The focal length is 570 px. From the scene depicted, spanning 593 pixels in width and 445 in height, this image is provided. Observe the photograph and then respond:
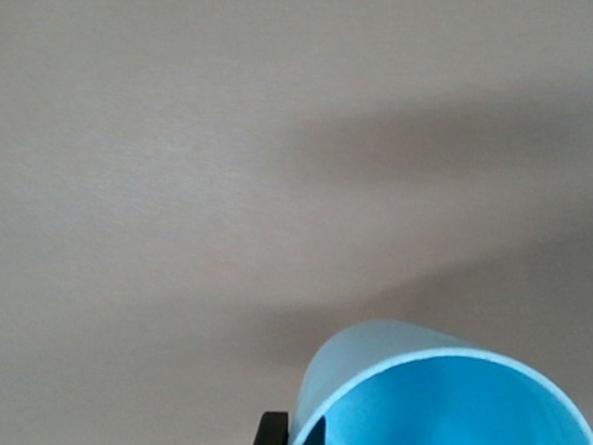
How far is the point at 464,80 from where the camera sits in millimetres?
240

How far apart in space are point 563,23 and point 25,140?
0.242 m

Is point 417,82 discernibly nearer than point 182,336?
Yes

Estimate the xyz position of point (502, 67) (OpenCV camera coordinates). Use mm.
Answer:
(88, -66, 238)

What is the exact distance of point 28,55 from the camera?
260 millimetres

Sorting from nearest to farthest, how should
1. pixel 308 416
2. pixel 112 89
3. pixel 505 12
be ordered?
1. pixel 308 416
2. pixel 505 12
3. pixel 112 89

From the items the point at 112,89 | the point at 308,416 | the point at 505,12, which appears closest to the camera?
the point at 308,416

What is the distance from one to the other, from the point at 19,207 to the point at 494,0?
0.231 meters

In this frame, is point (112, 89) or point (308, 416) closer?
point (308, 416)

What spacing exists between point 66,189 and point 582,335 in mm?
245

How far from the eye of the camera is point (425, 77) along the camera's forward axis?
242mm

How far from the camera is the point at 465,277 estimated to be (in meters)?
0.249

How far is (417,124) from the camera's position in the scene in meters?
0.244

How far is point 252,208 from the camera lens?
0.257m

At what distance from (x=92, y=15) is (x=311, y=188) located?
0.122 meters

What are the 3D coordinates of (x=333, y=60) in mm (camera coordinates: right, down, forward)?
(16, -70, 245)

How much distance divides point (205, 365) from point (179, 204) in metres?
0.077

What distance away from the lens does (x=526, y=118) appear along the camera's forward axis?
0.239 m

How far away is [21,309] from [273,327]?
122 mm

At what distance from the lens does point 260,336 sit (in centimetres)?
26.3

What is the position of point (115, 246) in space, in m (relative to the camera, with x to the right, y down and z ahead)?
(-0.084, 0.011, 0.266)

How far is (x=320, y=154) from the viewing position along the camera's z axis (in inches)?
9.86
